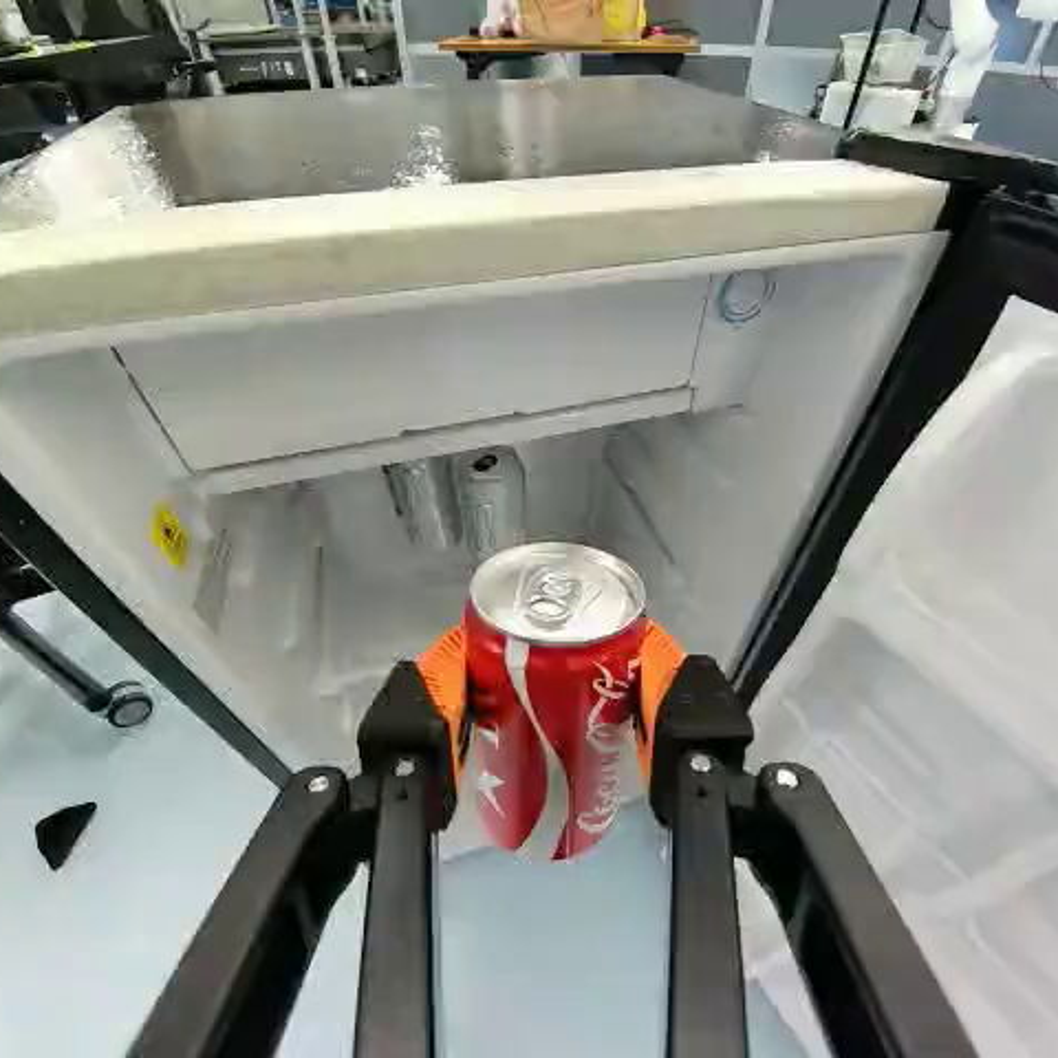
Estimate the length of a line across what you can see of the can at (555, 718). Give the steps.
Real span ≈ 11.2 cm
Opposite edges: (555, 543), (555, 858)
Span in pixels = 858 - 543 = 315 px
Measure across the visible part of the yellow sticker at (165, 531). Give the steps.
Real span ≈ 3.1 cm
Opposite edges: (152, 513), (186, 559)
Span in pixels = √((186 - 152)² + (559 - 513)²) = 57 px
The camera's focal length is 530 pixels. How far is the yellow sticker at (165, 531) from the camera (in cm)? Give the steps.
Distance from the camera = focal length · real span / span in pixels = 530 · 3.1 / 57 = 28.8 cm
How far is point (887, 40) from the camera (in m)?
2.063
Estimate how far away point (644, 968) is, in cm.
67.4
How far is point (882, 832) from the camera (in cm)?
33.7
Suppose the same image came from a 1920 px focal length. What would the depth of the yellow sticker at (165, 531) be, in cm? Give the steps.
Distance from the camera = focal length · real span / span in pixels = 1920 · 3.1 / 57 = 104.4 cm
